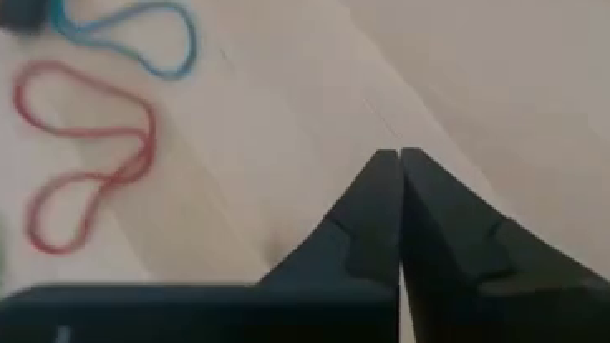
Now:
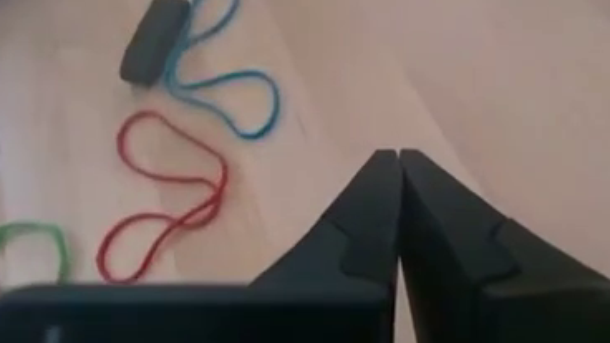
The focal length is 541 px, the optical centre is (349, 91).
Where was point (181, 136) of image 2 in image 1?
[90, 85]
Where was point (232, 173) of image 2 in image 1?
[159, 117]
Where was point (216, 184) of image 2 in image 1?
[145, 134]
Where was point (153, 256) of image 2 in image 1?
[92, 219]
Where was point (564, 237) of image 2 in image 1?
[505, 135]
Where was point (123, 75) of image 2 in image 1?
[0, 23]
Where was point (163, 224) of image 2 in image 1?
[94, 184]
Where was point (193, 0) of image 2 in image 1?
out of view
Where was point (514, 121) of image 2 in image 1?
[447, 26]
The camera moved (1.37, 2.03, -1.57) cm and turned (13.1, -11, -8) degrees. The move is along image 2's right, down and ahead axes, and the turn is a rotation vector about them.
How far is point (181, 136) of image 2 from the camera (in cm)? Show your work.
Match in image 1: (90, 85)
Lens distortion: small
With the camera's turn undone = (90, 85) rotated by (-13.1, 11, 8) degrees = (200, 179)
Disparity in y = 179 - 136 = 43 px
Pixels from centre = 179 - 91 = 88 px
Depth = (focal length * move down - pixels from centre * move ahead) / disparity = (541 * 2.03 - 88 * (-1.57)) / 43 = (1098.23 - (-138.16)) / 43 = 1236.39 / 43 = 28.8 cm
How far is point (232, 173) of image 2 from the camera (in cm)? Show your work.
Match in image 1: (159, 117)
Lens distortion: small
With the camera's turn undone = (159, 117) rotated by (-13.1, 11, 8) degrees = (255, 221)
Disparity in y = 221 - 173 = 48 px
Pixels from centre = 221 - 91 = 130 px
Depth = (focal length * move down - pixels from centre * move ahead) / disparity = (541 * 2.03 - 130 * (-1.57)) / 48 = (1098.23 - (-204.1)) / 48 = 1302.33 / 48 = 27.1 cm
